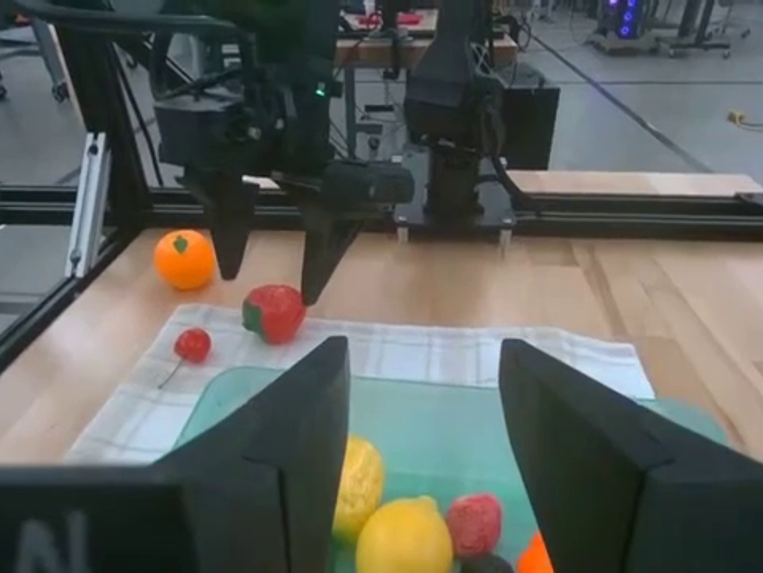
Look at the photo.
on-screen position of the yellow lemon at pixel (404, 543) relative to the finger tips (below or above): below
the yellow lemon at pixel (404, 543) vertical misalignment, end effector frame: down by 13.3cm
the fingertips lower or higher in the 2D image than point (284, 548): higher
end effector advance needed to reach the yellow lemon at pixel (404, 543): 7.7cm
